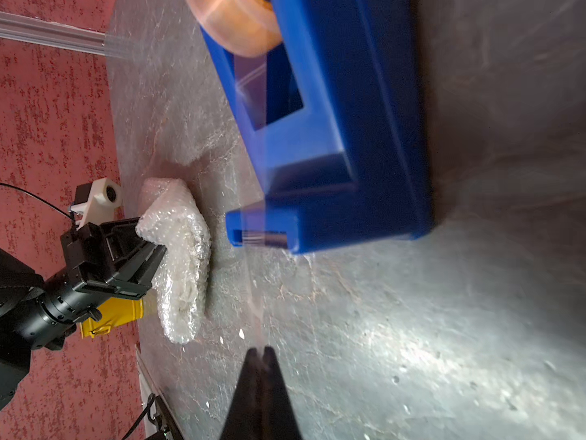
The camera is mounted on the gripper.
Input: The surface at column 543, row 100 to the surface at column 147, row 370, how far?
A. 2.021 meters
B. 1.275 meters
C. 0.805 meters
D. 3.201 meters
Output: C.
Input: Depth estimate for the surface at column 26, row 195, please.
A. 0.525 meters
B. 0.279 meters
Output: A.
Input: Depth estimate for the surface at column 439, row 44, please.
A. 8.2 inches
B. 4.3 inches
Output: B.
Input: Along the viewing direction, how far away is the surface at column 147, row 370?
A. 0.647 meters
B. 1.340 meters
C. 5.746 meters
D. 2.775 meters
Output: A.
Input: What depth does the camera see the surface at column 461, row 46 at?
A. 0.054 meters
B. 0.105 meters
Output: B.
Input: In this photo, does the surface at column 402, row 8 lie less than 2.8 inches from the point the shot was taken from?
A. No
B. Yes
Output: A.
